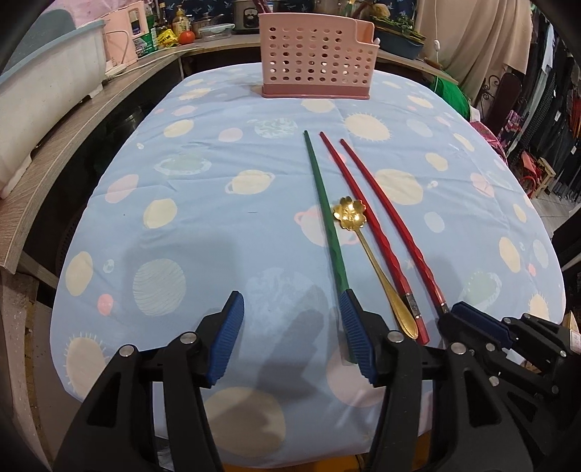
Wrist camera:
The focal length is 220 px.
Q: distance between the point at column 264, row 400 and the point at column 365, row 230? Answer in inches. 5.7 inches
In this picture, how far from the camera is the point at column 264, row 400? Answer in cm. 10.7 centimeters
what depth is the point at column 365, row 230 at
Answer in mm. 174 millimeters
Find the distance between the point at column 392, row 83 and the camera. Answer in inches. 15.9 inches
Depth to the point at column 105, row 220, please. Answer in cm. 17.3 centimeters
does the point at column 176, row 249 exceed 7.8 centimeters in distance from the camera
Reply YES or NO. YES
